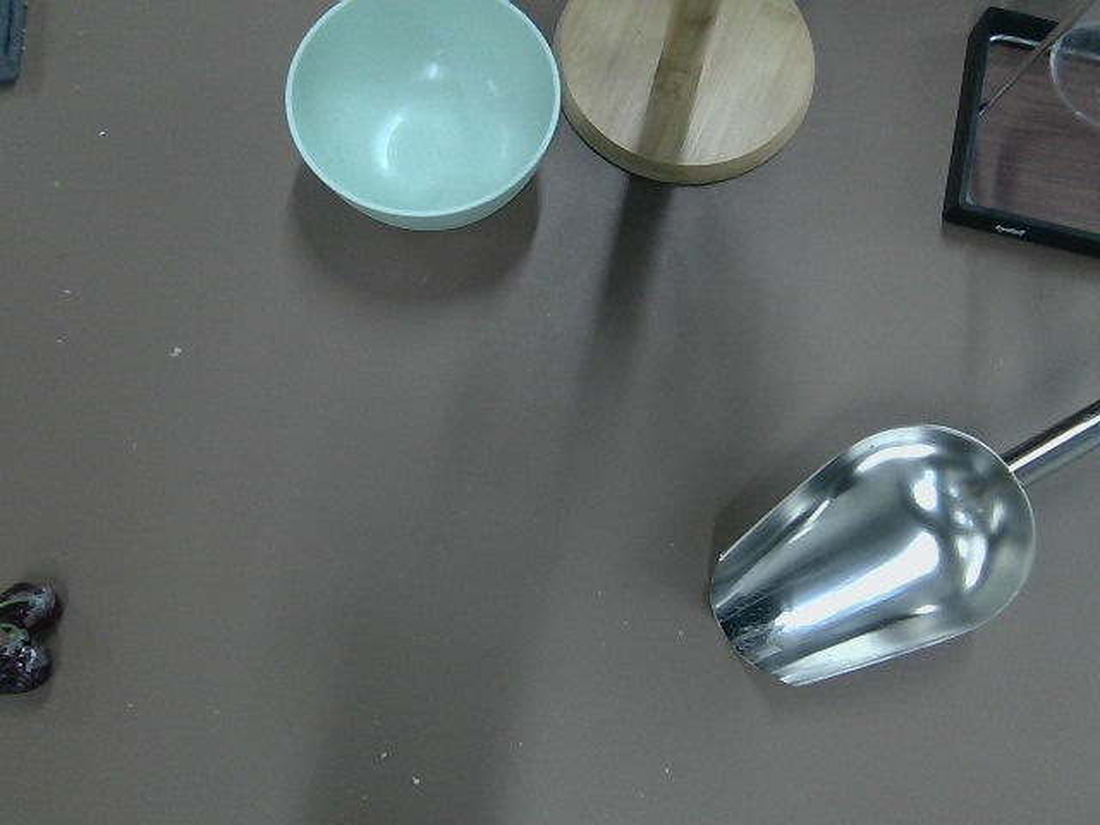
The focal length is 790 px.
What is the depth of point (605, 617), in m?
0.390
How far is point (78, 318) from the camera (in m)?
0.419
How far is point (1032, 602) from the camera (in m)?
0.396
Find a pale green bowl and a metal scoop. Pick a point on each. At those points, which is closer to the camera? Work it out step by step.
Pale green bowl: pixel (421, 102), depth ≈ 43.8 cm
Metal scoop: pixel (899, 549), depth ≈ 37.7 cm
Depths: 37.7 < 43.8
Closer to the camera: metal scoop
